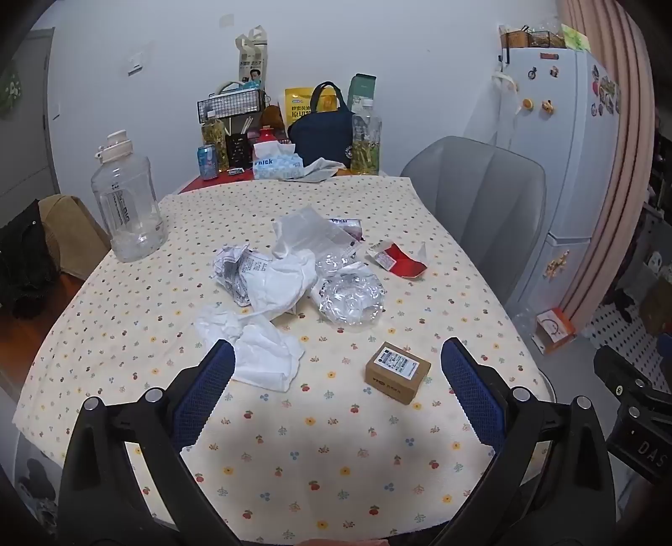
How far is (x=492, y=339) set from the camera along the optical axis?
0.789ft

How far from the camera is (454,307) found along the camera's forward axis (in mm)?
284

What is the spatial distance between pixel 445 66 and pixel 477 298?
1.17 meters

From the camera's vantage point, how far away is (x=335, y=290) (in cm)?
26.9

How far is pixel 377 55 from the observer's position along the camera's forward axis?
2.679 feet

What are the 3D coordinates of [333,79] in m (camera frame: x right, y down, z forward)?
(-0.010, -0.796, 0.872)

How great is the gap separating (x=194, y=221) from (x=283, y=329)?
1.176ft

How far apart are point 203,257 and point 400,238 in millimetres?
316

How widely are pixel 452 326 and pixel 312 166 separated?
0.62 meters

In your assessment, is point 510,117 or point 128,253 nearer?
point 128,253

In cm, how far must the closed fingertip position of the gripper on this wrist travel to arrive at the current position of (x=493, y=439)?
9.1

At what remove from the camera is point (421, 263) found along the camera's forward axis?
34.1 centimetres

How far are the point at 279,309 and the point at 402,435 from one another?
0.508 feet

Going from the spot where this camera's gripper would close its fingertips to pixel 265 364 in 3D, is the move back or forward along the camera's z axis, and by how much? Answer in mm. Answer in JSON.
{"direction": "forward", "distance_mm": 78}

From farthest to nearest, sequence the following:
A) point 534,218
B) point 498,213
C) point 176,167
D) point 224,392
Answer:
1. point 176,167
2. point 498,213
3. point 534,218
4. point 224,392

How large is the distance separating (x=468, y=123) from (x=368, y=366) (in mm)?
1312

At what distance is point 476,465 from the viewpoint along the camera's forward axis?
5.31 inches

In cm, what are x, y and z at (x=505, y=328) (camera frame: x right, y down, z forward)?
(20.1, 7.0, 25.2)

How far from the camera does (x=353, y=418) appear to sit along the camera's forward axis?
0.18 meters

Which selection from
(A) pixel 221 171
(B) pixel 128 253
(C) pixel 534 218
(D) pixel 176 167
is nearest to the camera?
(B) pixel 128 253

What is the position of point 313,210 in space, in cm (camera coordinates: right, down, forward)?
(-2.3, -6.2, 27.0)

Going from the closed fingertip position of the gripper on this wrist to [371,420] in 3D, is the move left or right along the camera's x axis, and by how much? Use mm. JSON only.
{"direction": "right", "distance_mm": 29}

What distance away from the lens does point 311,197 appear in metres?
0.57

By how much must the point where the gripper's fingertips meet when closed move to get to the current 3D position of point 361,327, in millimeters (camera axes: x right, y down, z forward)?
(27, 26, 131)

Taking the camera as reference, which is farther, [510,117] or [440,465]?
[510,117]

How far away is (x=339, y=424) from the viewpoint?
177 millimetres
